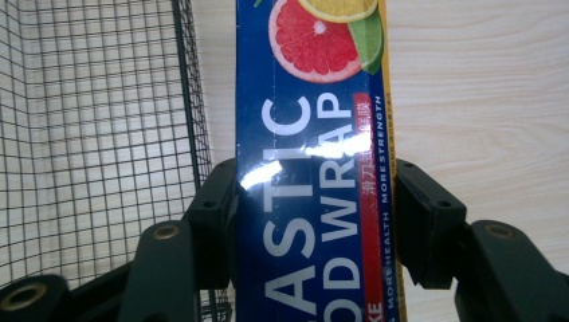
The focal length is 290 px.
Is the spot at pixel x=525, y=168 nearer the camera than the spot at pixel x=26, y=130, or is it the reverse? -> spot at pixel x=26, y=130
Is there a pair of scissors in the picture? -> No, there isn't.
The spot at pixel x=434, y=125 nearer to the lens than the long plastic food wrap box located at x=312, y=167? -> no
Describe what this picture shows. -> A black gripper is holding a printed box of plastic food wrap above a pale wood-grain surface, with a black wire mesh basket on the left.
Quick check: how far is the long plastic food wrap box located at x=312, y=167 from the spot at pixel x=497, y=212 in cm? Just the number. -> 29.0
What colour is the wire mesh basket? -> The wire mesh basket is black.
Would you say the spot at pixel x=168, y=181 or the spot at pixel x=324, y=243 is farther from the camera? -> spot at pixel x=168, y=181
